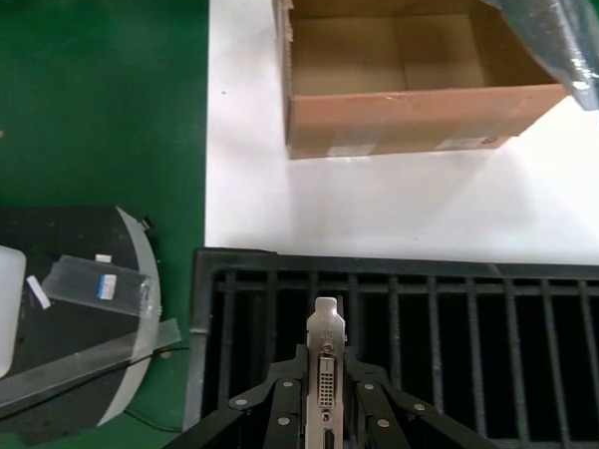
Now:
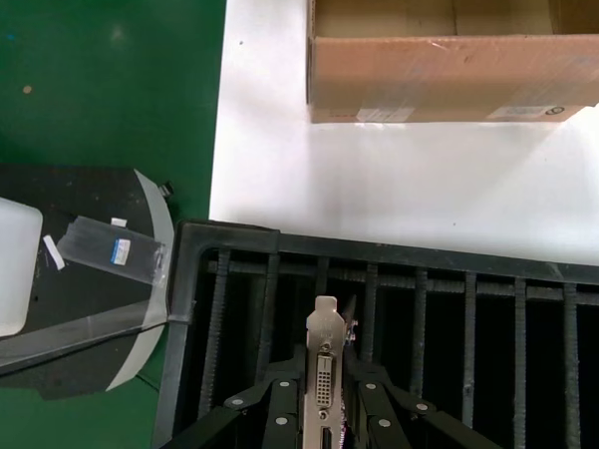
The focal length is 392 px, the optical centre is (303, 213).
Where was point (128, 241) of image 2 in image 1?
[113, 276]
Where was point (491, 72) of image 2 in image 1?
[434, 115]
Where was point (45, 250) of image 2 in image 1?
[29, 291]
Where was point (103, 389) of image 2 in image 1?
[94, 425]
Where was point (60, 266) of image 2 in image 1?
[45, 306]
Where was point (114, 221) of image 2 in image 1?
[98, 257]
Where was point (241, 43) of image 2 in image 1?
[224, 93]
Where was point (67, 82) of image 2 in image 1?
[40, 125]
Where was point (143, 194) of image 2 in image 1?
[125, 229]
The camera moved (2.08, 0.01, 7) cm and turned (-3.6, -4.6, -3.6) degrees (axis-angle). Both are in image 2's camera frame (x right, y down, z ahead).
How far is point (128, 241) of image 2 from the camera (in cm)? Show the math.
In image 1: (113, 276)
Lens distortion: small
Corrected for the turn = (113, 276) rotated by (3.6, 4.6, 3.6) degrees = (149, 239)
Parallax in x = 149 − 128 = 21 px
Pixels from centre = 149 − 303 = -154 px
Depth = (focal length × move right − pixels from centre × move ahead) / parallax = (392 × 2.08 − (-154) × 7) / 21 = (815.36 − (-1078)) / 21 = 1893.36 / 21 = 90.2 cm
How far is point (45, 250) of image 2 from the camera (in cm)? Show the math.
In image 1: (29, 291)
Lens distortion: small
Corrected for the turn = (29, 291) rotated by (3.6, 4.6, 3.6) degrees = (72, 247)
Parallax in x = 72 − 45 = 27 px
Pixels from centre = 72 − 303 = -231 px
Depth = (focal length × move right − pixels from centre × move ahead) / parallax = (392 × 2.08 − (-231) × 7) / 27 = (815.36 − (-1617)) / 27 = 2432.36 / 27 = 90.1 cm
